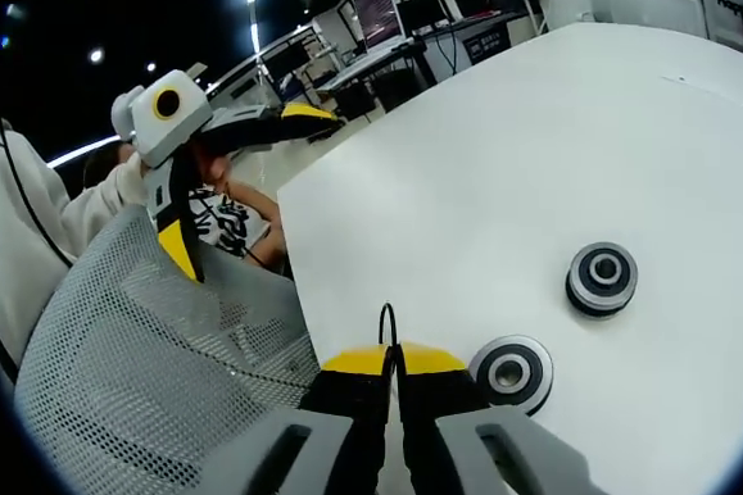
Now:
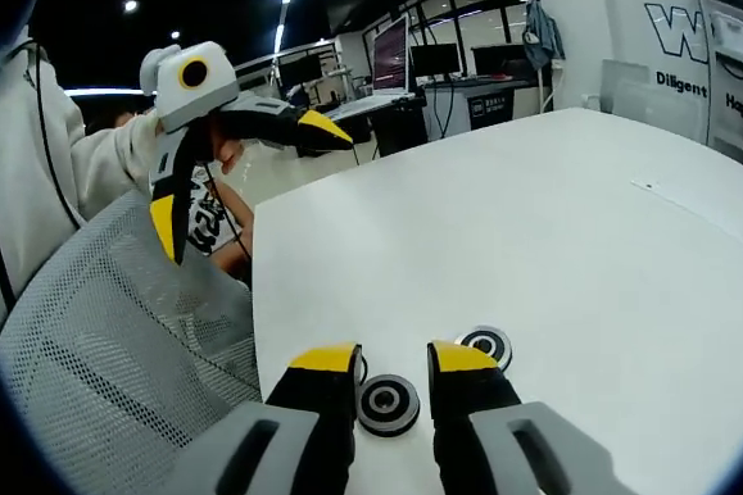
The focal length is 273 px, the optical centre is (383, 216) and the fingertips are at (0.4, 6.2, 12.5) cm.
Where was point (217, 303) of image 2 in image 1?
[264, 305]
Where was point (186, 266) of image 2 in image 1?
[212, 282]
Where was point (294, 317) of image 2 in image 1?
[345, 300]
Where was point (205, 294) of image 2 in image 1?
[249, 299]
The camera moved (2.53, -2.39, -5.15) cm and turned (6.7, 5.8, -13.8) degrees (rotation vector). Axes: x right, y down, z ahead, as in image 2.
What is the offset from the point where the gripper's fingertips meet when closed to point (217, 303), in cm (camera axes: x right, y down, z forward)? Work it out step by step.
Same point in image 1: (264, 305)
Lens distortion: too large to triangulate
Depth: about 24.4 cm
Right of the camera: about -18.0 cm
Down from the camera: about 9.4 cm
Offset = (right, down, depth) - fingertips = (-18.0, 9.4, 24.4) - (0.4, 6.2, 12.5) = (-18.4, 3.2, 11.9) cm
Would the fingertips close on that exact spot? no
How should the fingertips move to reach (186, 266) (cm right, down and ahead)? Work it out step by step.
Same point in image 1: (212, 282)
Lens distortion: too large to triangulate
Depth: about 23.3 cm
Right of the camera: about -21.2 cm
Down from the camera: about 5.3 cm
Offset = (right, down, depth) - fingertips = (-21.2, 5.3, 23.3) - (0.4, 6.2, 12.5) = (-21.6, -0.9, 10.8) cm
Would the fingertips close on that exact spot? no
